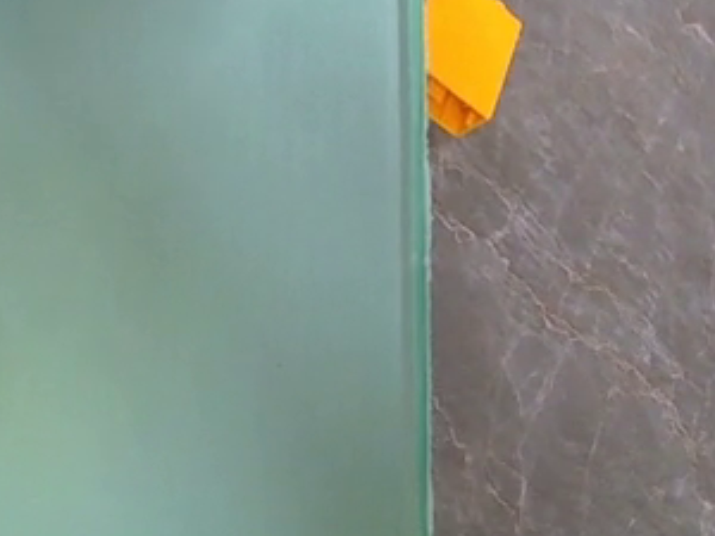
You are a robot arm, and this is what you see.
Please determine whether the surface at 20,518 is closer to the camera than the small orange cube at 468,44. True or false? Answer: True
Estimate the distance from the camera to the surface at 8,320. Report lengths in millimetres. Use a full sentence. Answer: In this image, the depth of the surface at 8,320 is roughly 154 millimetres.
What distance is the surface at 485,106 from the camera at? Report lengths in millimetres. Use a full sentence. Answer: From the viewpoint of this photo, the surface at 485,106 is 257 millimetres away.
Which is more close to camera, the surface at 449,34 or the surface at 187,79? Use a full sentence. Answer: From the camera's viewpoint, the closer of the surface at 449,34 and the surface at 187,79 is the surface at 187,79.
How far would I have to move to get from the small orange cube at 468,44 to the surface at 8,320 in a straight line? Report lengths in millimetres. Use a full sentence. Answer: Taking depth into account, the small orange cube at 468,44 and the surface at 8,320 are 154 millimetres apart.
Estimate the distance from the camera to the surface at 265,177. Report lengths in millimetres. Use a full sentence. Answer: In camera coordinates, the surface at 265,177 has a depth of 124 millimetres.
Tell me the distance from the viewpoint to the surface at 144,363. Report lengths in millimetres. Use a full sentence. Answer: The distance between the camera and the surface at 144,363 comes out to 133 millimetres.
